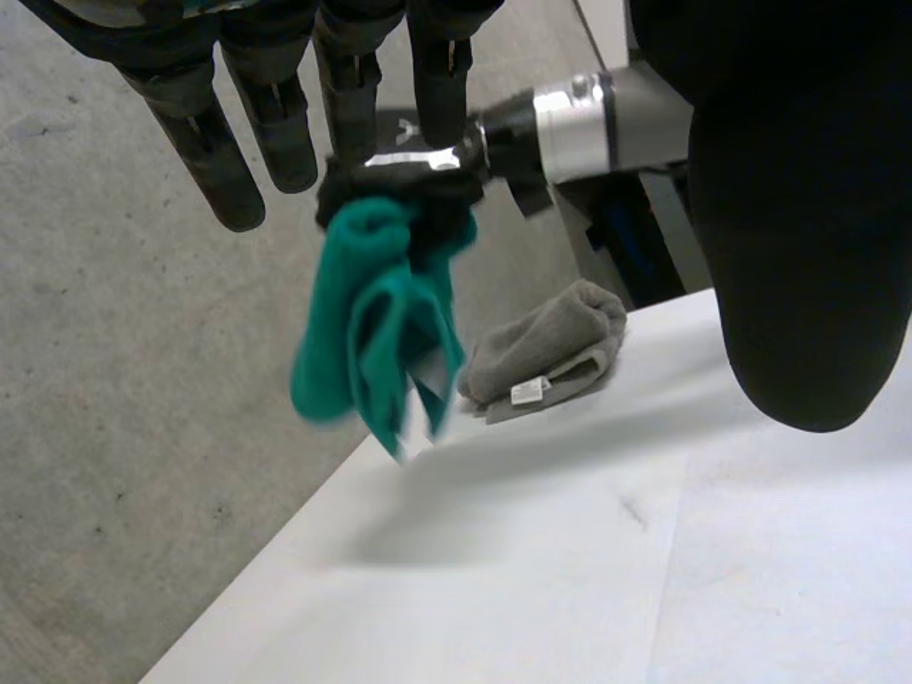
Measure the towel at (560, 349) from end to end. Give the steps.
Actual span ≈ 22.4 cm
Opposite edges: (472, 401), (624, 312)
Apparent span = √((624 − 472)² + (401 − 312)²) = 176 px
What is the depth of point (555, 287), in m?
1.596
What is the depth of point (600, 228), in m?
1.972
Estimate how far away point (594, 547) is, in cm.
41.4
